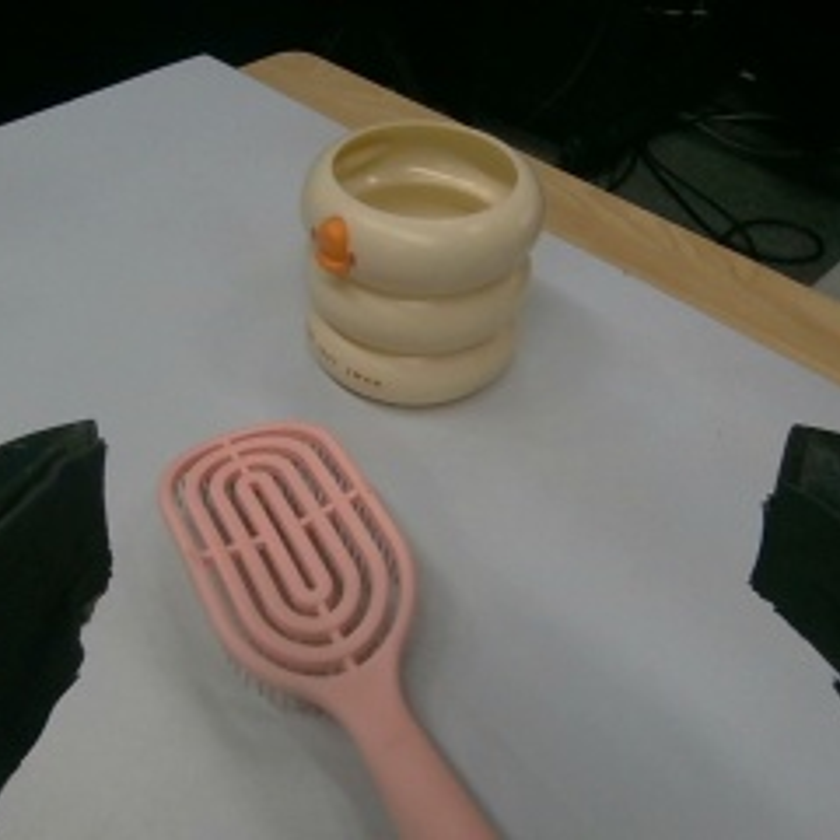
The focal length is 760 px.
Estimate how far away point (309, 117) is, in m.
0.547
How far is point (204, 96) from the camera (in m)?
0.566
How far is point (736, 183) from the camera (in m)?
1.659
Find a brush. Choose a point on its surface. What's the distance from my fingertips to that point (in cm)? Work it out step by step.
Where the fingertips would meet: at (416, 463), depth ≈ 11.2 cm
Brush: at (299, 568), depth ≈ 26.8 cm
Forward = object depth - fingertip depth = 26.8 - 11.2 = 15.6 cm
Right of the fingertips ≈ -2.9 cm
Down from the fingertips ≈ 4.6 cm
Straight-line distance = √(forward² + right² + down²) = √(15.6² + (-2.9)² + 4.6²) = 16.5 cm
